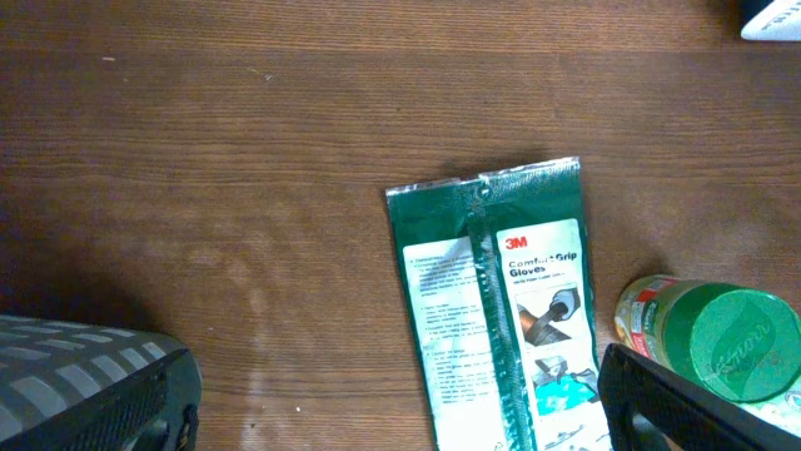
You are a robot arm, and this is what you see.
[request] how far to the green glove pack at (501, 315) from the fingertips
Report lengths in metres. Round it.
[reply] About 0.21 m.
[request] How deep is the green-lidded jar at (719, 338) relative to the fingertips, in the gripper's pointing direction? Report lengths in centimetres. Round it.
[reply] About 11 cm.
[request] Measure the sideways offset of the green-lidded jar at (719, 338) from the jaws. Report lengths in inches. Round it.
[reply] About 7 in to the right.
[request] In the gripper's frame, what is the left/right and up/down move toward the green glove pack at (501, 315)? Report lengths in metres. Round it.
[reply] It's 0.07 m to the right and 0.11 m down.
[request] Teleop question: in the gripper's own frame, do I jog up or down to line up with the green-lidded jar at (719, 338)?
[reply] Shift down.
